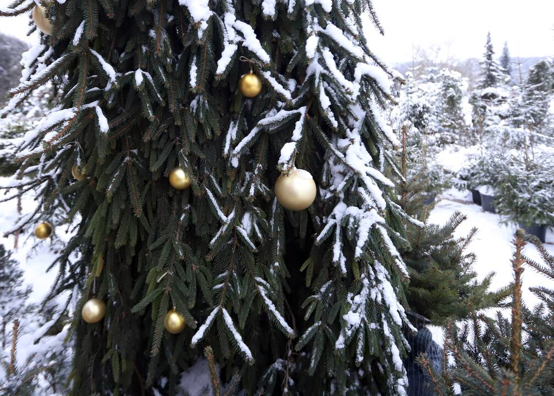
Input: I'd like to know the width of the large gold bauble at <295, 190>.
[A] 18.6cm
[B] 10.0cm
Output: B
Input: At what distance from the camera does the large gold bauble at <295, 190> appear?
[A] 67.4cm
[B] 100.6cm
[C] 224.1cm
[D] 150.1cm
Output: B
